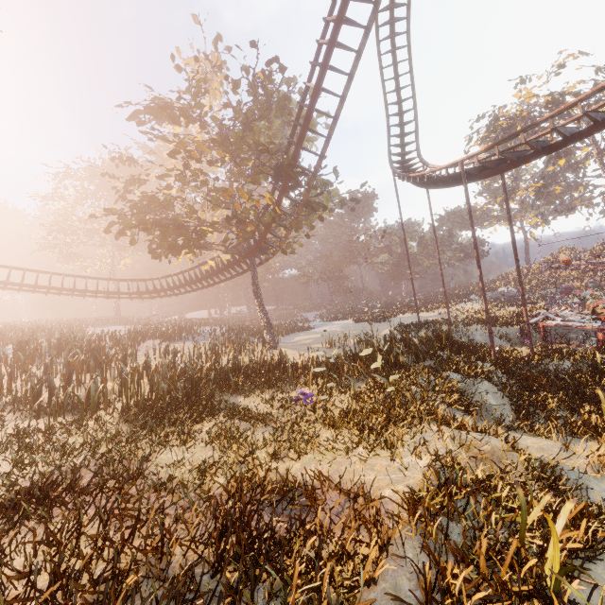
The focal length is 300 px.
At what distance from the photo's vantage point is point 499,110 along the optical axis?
1455 inches

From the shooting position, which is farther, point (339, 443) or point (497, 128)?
point (497, 128)

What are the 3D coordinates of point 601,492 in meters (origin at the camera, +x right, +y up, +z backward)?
(5.54, -3.51, -5.60)

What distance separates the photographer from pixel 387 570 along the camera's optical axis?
354 centimetres

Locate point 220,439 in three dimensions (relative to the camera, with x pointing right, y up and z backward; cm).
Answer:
(-183, -305, -676)

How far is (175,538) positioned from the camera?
149 inches

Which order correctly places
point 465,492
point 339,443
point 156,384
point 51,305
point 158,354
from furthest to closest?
1. point 51,305
2. point 158,354
3. point 156,384
4. point 339,443
5. point 465,492

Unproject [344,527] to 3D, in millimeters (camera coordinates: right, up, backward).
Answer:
(561, -2992, -4031)

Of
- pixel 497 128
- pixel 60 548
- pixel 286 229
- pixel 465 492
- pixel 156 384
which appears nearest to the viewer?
pixel 60 548

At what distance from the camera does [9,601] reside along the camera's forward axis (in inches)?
113

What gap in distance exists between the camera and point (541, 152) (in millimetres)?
11875

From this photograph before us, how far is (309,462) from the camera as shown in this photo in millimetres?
6180

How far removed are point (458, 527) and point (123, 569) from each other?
4.02m

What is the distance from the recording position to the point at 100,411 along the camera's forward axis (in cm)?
888

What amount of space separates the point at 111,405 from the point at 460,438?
371 inches

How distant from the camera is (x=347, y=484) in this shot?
207 inches

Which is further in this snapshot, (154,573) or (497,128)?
(497,128)

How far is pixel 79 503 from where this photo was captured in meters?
4.20

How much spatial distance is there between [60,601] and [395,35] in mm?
30370

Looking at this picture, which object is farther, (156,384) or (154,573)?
(156,384)

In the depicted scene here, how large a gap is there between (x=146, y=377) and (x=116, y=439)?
265 inches

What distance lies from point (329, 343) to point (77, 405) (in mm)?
15215

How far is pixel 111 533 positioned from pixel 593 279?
47.7 m
